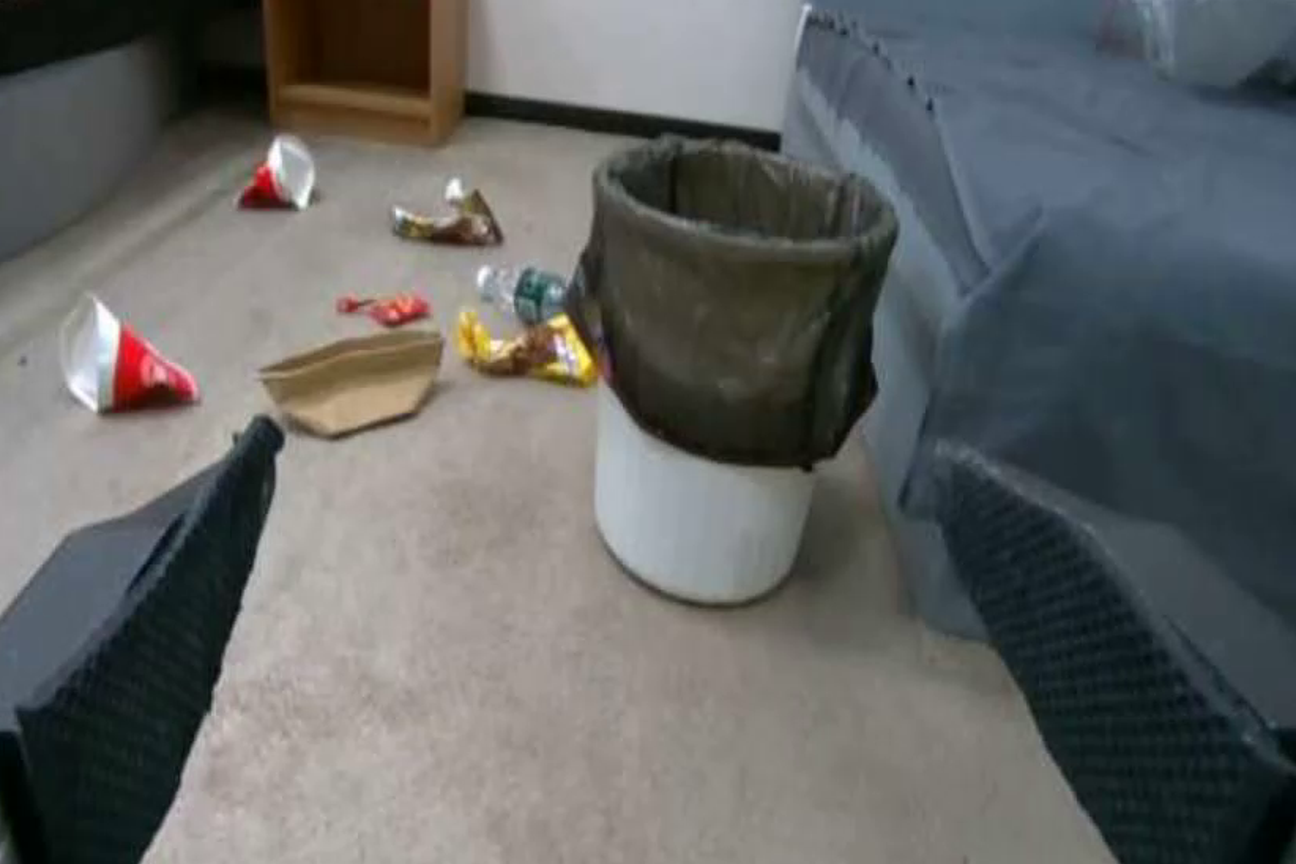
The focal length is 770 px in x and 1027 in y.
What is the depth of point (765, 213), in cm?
73.5
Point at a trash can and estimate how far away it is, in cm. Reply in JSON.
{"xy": [733, 260], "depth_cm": 53.8}
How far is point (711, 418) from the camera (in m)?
0.596
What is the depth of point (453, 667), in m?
0.594
